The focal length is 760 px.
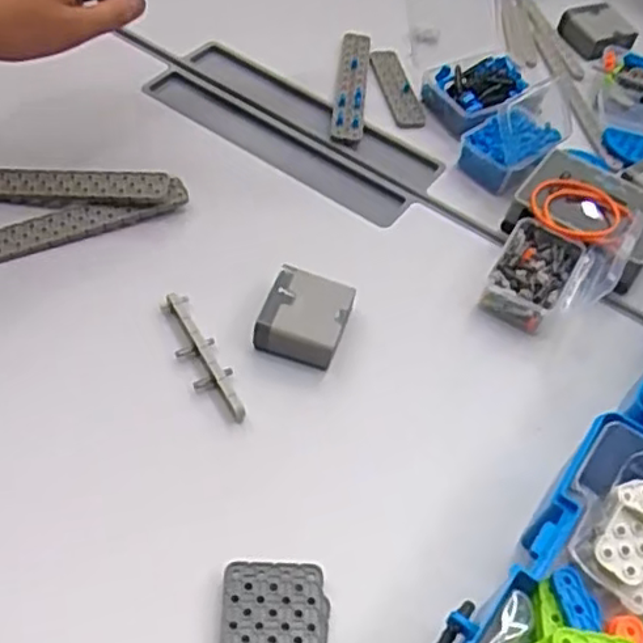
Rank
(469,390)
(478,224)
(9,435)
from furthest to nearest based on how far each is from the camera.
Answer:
(478,224), (469,390), (9,435)

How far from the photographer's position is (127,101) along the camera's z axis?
616 millimetres

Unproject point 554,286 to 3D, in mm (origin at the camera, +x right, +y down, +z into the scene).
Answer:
(155, -23, 503)

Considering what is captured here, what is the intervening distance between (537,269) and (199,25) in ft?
1.67

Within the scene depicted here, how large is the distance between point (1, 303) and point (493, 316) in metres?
0.32

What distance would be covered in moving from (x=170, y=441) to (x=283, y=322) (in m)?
0.10

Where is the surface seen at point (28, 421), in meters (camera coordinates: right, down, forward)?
(-0.170, 0.058, 0.437)

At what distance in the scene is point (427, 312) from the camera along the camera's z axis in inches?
20.32

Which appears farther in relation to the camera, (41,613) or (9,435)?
(9,435)

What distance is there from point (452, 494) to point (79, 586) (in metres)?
0.21

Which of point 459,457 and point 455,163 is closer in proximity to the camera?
point 459,457

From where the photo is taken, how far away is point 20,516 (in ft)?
1.34

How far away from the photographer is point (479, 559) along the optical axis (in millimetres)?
420

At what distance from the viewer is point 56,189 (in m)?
0.53

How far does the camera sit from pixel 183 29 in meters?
0.84

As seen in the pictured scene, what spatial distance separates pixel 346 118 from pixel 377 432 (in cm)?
28.1

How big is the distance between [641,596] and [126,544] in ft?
0.85

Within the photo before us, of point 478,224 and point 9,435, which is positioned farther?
point 478,224

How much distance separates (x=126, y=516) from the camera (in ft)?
1.35

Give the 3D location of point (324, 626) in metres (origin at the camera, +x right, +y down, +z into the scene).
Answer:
(0.001, 0.151, 0.373)

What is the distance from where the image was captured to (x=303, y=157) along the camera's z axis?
599 millimetres

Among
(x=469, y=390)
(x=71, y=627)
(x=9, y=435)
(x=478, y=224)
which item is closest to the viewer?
(x=71, y=627)

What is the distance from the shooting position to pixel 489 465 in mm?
454
